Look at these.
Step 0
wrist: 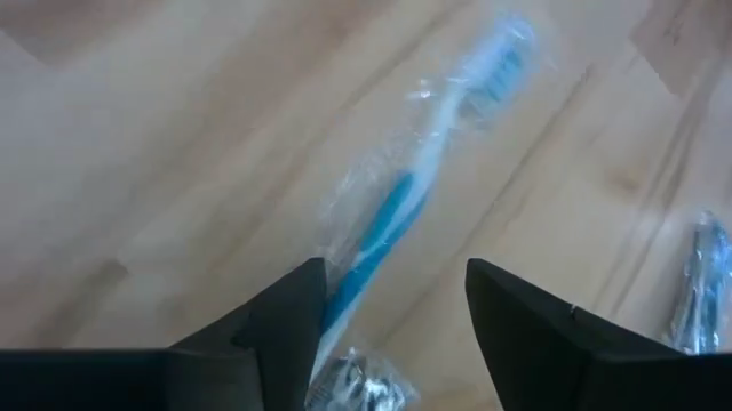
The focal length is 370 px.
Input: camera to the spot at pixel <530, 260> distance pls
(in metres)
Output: 0.140
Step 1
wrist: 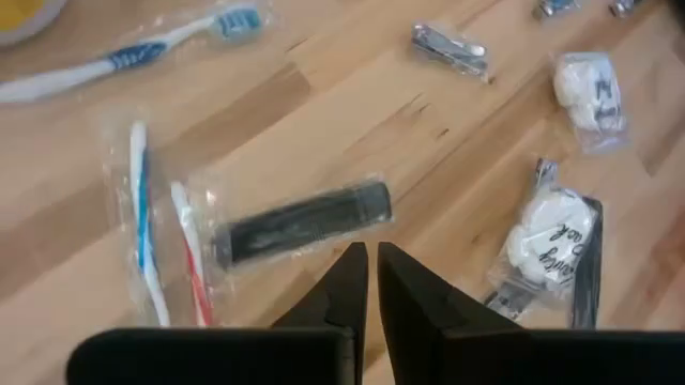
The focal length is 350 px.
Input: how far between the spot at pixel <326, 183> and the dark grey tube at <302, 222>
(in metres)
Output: 0.033
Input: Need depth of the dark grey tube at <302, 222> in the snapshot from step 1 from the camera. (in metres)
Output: 0.238
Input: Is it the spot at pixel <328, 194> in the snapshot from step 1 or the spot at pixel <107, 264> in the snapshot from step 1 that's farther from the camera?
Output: spot at pixel <328, 194> in the snapshot from step 1
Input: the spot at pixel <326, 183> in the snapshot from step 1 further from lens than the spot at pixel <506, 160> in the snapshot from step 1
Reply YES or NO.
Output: NO
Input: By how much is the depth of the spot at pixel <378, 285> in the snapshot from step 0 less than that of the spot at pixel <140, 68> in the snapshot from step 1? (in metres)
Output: 0.100
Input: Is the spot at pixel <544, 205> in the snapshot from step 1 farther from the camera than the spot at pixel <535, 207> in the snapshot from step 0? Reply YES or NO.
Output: YES
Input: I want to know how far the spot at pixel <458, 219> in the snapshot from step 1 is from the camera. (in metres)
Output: 0.280
